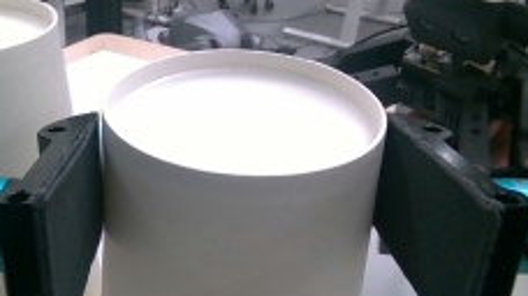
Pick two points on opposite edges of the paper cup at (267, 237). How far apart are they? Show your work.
Physical span ≈ 4.7 cm
Opposite edges: (106, 236), (366, 238)
Span in pixels = √((366 − 106)² + (238 − 236)²) = 260 px
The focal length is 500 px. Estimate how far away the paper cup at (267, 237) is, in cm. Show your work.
Depth = focal length × physical span ÷ span in pixels = 500 × 4.7 ÷ 260 = 9.0 cm
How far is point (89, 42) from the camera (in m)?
0.711
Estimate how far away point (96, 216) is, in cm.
9.2
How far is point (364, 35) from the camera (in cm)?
305.3
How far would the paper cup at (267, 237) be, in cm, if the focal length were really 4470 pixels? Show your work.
Depth = focal length × physical span ÷ span in pixels = 4470 × 4.7 ÷ 260 = 80.8 cm
